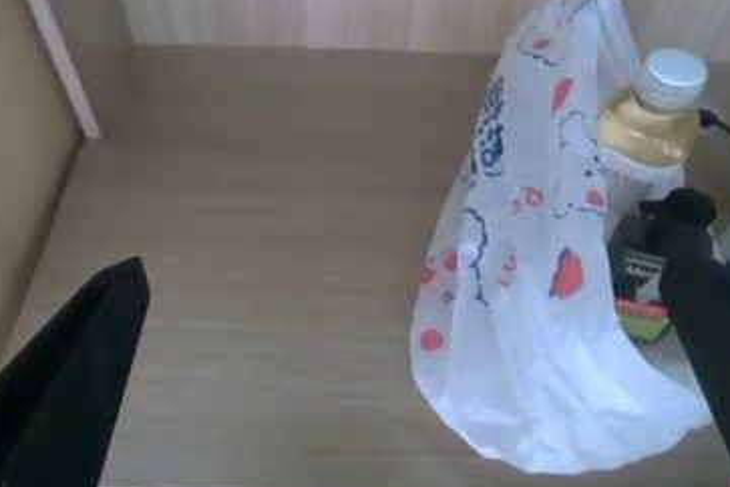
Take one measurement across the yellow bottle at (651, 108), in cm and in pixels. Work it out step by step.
Actual size: about 10.3 cm
Edge pixels: (636, 210), (660, 49)
Size in pixels = sqrt((660 - 636)^2 + (210 - 49)^2) = 163 px
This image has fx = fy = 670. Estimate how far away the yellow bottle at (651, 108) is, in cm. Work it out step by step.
Distance from the camera = focal length * actual size / size in pixels = 670 * 10.3 / 163 = 42.3 cm
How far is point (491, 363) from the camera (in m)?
0.424
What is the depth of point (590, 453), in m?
0.402
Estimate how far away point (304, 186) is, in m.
0.586
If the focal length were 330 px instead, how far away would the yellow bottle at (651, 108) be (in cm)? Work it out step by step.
Distance from the camera = focal length * actual size / size in pixels = 330 * 10.3 / 163 = 20.9 cm
